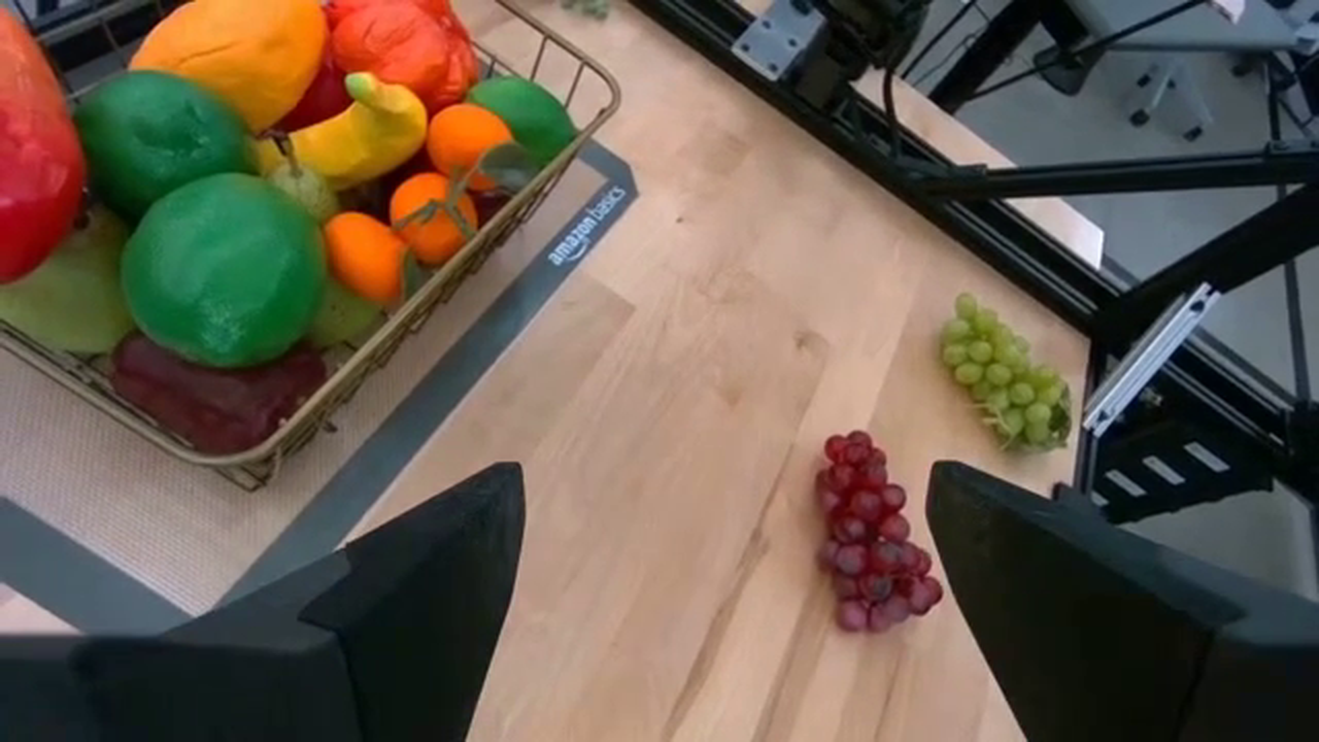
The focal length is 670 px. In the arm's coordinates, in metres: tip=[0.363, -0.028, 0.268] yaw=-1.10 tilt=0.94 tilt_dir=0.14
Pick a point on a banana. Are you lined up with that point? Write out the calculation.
Banana: pixel (371, 126)
Spot straight below the gripper: (465, 668)
Error right in the image ~ -0.094 m
Error up in the image ~ 0.224 m
Image right, in the arm's axes = (cos(yaw), sin(yaw)) = (cos(-1.10), sin(-1.10)) = (0.454, -0.891)
Image up, in the arm's axes = (-sin(yaw), cos(yaw)) = (0.891, 0.454)
Move = error right * image right + error up * image up = -0.094 * (0.454, -0.891) + 0.224 * (0.891, 0.454) = (0.157, 0.185) m
New position = tip + move = (0.363, -0.028) + (0.157, 0.185) = (0.520, 0.157) m
Length of the move = sqrt(0.157**2 + 0.185**2) = 0.243 m
Lined up (within 0.02 m)? 0.243 >= 0.02, so no
